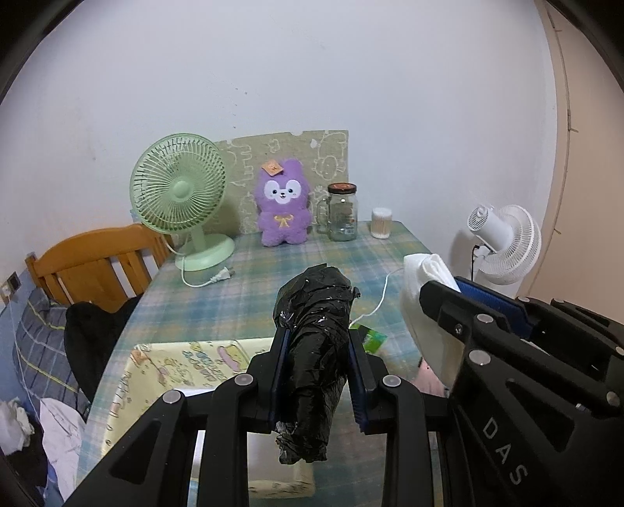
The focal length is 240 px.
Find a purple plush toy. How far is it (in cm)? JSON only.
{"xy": [284, 218], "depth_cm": 57.1}
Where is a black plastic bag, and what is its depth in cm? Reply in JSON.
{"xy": [312, 305], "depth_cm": 10.8}
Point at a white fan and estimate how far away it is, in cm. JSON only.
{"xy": [510, 234], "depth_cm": 57.8}
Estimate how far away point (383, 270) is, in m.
0.496
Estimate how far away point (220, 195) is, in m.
0.473
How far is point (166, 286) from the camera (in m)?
0.485
